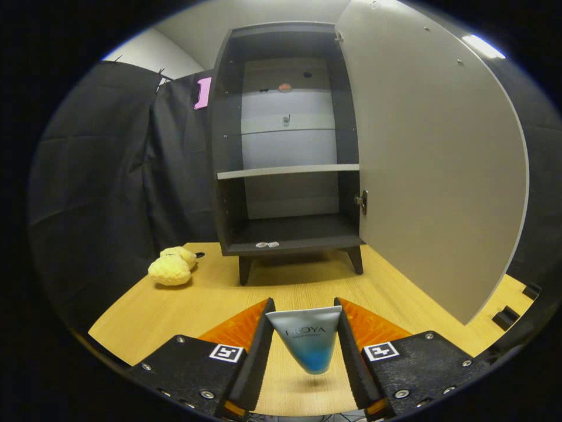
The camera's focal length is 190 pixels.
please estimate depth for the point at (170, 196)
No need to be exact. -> 0.82 m
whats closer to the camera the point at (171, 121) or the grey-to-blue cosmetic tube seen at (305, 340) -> The grey-to-blue cosmetic tube seen at (305, 340)
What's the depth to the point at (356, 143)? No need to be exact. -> 0.44 m
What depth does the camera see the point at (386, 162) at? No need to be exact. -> 0.33 m
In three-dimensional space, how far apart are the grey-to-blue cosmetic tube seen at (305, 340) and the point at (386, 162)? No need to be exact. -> 0.37 m
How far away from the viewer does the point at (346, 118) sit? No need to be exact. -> 0.47 m
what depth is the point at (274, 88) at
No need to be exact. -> 0.56 m
